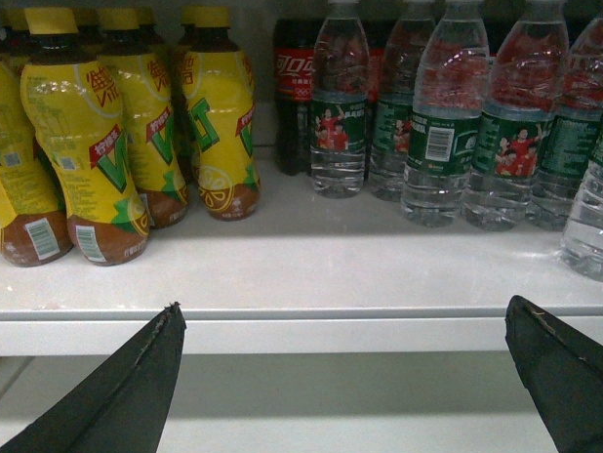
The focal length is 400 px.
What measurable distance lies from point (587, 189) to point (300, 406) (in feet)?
1.320

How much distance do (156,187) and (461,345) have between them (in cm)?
31.4

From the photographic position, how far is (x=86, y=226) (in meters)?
0.331

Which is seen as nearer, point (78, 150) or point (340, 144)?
point (78, 150)

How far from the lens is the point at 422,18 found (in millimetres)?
385

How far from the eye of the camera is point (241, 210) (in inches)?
16.62

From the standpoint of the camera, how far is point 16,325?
30.2cm

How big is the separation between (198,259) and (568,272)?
0.338 meters

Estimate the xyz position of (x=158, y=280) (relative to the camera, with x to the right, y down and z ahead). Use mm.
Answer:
(-124, 47, 340)

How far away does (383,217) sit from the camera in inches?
17.26

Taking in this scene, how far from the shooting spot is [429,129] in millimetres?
369

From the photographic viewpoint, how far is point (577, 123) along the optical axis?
353 mm

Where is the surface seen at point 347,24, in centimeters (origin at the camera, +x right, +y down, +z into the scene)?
(4.7, -20.4, 39.8)

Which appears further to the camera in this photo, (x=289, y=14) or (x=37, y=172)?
(x=289, y=14)

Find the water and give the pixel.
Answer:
(591, 220)

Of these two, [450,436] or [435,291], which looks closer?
[435,291]

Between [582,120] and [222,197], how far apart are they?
0.347 metres

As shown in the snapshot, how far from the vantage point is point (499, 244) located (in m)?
0.387
